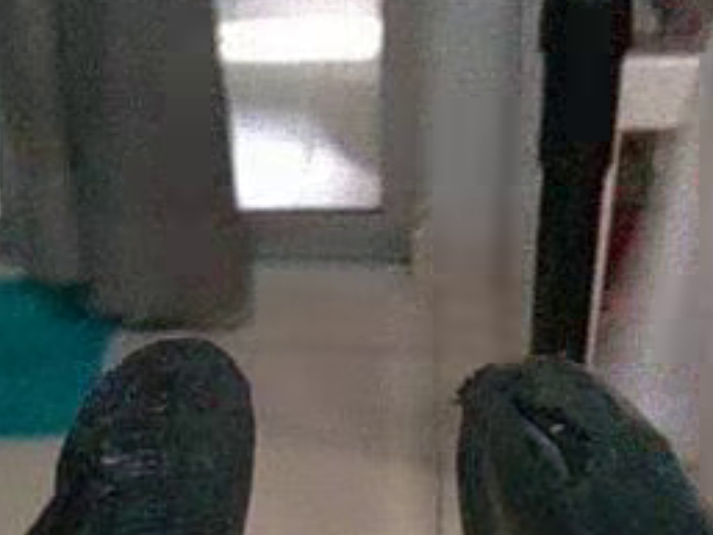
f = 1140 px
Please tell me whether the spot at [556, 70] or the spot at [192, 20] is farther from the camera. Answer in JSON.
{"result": "spot at [192, 20]"}

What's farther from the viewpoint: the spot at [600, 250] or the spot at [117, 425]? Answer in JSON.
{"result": "spot at [600, 250]"}

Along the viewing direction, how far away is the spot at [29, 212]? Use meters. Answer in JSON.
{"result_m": 1.258}

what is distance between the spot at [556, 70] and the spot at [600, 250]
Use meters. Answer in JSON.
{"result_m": 0.081}

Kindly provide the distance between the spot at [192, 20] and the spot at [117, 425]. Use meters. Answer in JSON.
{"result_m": 1.105}

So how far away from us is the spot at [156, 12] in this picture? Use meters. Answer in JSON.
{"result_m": 1.121}

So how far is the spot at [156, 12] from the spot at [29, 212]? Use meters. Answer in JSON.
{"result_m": 0.293}

